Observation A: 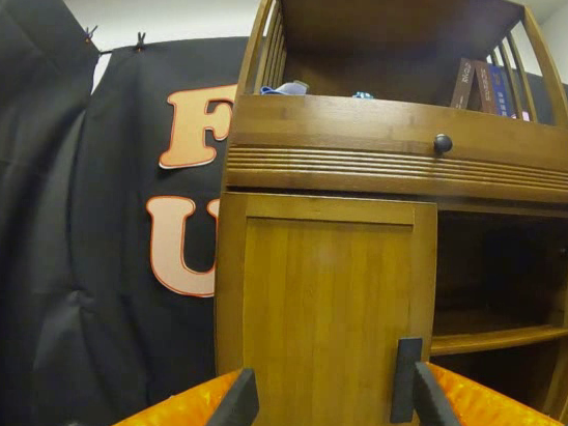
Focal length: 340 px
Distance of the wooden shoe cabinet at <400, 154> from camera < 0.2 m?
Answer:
No.
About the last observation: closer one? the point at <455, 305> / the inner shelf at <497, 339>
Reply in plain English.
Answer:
That would be the inner shelf at <497, 339>.
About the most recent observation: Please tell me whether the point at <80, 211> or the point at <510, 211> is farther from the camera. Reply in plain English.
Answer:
I'd go with the point at <80, 211>.
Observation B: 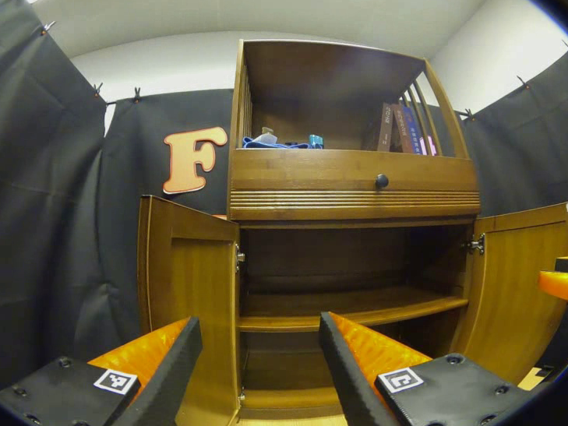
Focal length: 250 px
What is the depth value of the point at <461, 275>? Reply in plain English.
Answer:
0.486 m or so.
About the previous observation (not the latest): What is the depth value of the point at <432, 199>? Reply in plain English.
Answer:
The point at <432, 199> sits about 0.399 m away.
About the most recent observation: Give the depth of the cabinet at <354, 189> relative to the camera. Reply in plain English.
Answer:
Somewhere near 0.451 m.
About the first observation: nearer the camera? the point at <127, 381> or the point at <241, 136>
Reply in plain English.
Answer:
The point at <241, 136>, I think.
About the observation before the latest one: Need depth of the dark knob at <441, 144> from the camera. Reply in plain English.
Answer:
0.391 m.
